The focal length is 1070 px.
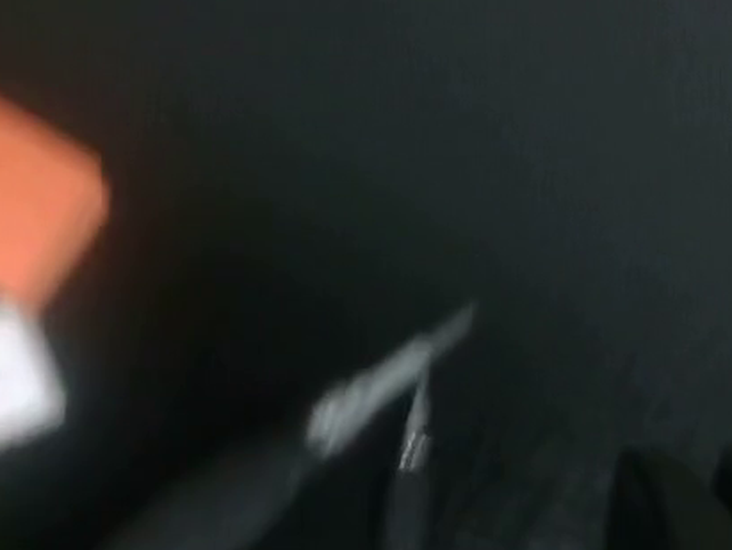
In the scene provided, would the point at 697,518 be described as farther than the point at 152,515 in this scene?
No

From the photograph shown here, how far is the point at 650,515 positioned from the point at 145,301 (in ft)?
0.542

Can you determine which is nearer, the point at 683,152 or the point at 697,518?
the point at 697,518

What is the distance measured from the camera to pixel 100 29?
254 mm

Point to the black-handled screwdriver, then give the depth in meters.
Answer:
[177,541], 0.226 meters

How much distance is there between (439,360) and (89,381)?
0.272 ft

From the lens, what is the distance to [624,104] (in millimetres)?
280

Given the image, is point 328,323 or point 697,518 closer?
point 697,518

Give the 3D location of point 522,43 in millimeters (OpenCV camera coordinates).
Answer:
(39, -58, 277)

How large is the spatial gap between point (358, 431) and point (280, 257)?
0.046 meters

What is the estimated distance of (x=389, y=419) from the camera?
25.5 cm

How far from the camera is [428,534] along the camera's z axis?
9.96 inches

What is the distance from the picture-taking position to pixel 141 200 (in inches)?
9.82

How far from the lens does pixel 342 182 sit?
0.856ft

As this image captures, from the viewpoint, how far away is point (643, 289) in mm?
274

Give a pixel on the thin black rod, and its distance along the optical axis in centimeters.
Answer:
[398, 509], 25.2 centimeters

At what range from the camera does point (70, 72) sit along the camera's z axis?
25.1cm

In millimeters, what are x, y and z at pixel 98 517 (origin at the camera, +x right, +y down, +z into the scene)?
(-60, 55, 236)

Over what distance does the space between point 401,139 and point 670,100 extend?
7.1 centimetres
